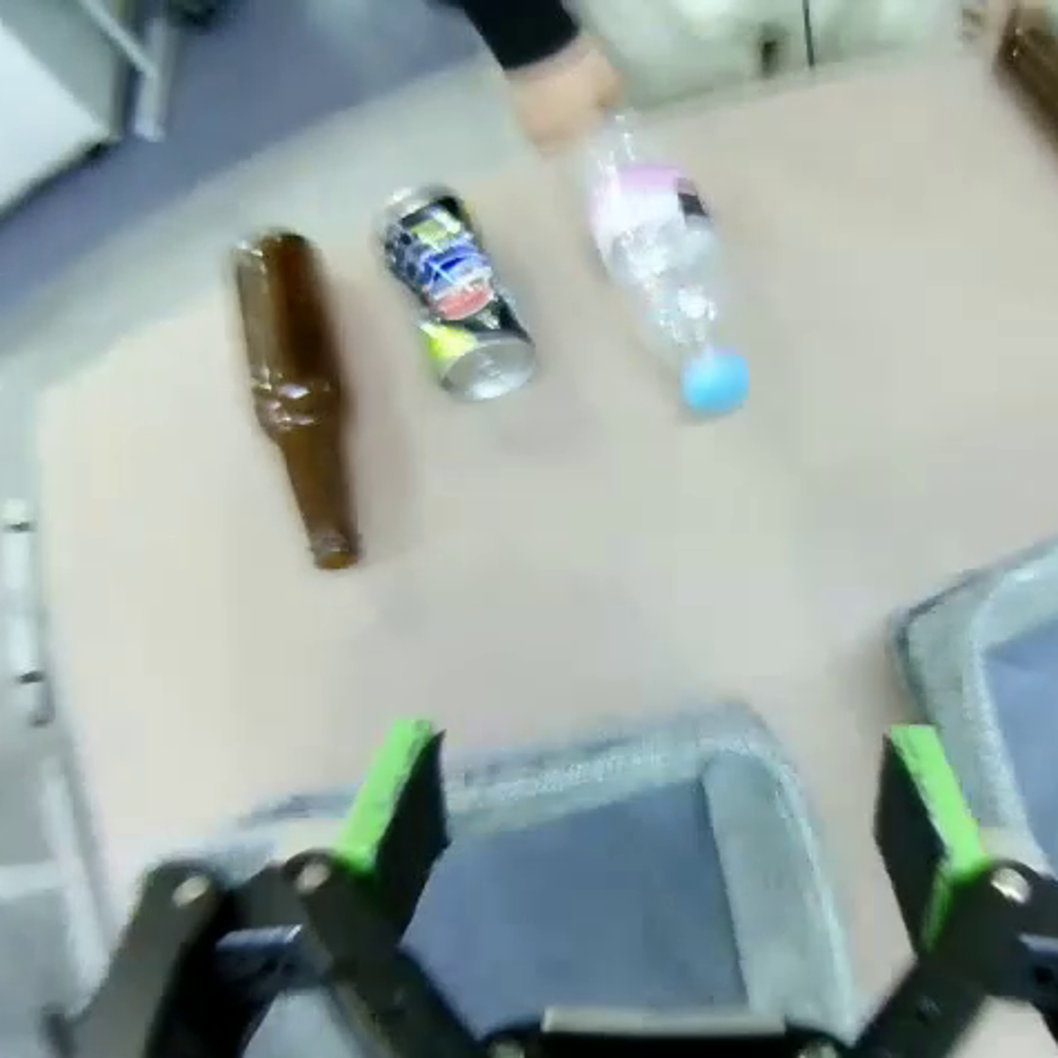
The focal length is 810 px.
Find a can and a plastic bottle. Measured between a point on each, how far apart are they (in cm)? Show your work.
Can: at (470, 327), depth ~ 39.1 cm
Plastic bottle: at (654, 232), depth ~ 38.4 cm
Difference across the image ~ 10.4 cm
Depth difference = 39.1 - 38.4 = 0.7 cm
Total distance = sqrt(difference across the image**2 + depth difference**2) = sqrt(10.4**2 + 0.7**2) = 10.4 cm
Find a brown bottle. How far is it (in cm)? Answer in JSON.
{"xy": [298, 401], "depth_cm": 39.5}
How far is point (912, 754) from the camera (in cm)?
12.4
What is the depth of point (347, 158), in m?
1.508
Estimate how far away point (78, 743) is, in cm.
42.6
